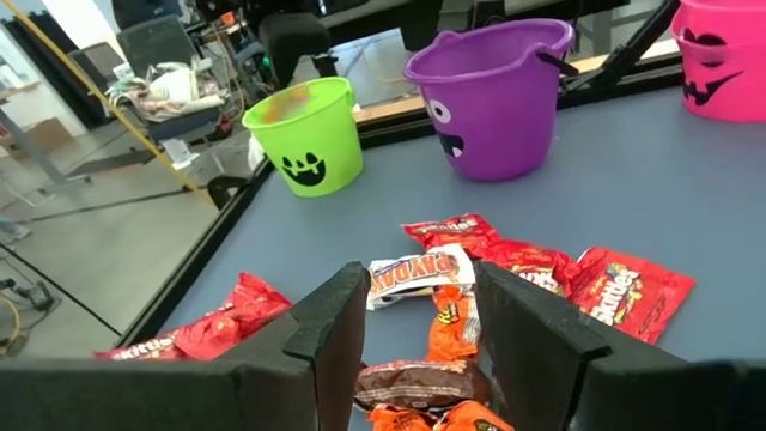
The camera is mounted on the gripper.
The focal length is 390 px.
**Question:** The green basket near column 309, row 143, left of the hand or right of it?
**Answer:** left

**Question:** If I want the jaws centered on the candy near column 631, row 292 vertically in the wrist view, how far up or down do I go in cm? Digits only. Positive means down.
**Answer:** 8.2

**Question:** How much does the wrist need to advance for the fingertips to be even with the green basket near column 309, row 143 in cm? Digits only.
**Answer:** 37.0

